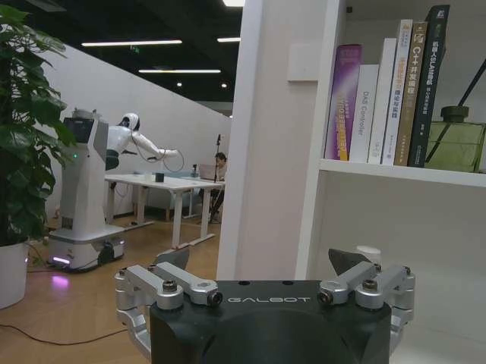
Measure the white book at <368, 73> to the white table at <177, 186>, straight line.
about 284.6 cm

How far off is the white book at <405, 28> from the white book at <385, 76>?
about 7.9 cm

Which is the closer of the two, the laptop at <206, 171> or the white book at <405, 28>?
the white book

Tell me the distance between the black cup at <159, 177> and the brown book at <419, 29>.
about 307.4 cm

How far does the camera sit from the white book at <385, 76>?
about 49.5 cm

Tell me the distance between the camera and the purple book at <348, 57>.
about 51.8 cm

